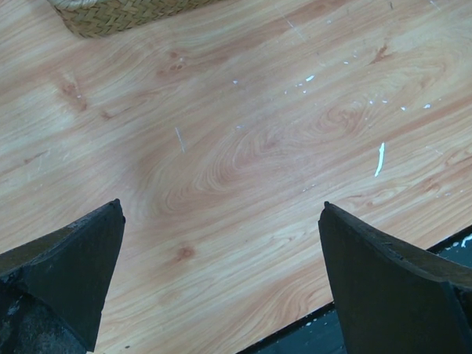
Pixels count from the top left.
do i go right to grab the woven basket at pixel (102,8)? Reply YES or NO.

NO.

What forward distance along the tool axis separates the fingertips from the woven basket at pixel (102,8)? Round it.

About 0.15m.

